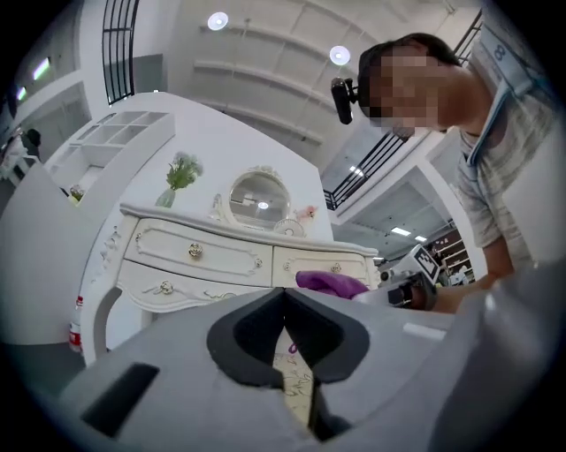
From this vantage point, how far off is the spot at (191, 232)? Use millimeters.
299
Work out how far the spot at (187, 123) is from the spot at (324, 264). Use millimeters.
1972
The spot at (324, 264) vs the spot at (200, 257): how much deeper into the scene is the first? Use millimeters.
123
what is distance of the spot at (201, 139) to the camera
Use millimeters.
1076
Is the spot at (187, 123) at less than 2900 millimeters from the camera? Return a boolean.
true
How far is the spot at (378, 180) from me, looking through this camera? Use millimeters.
2305
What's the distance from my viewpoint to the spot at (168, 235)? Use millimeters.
265
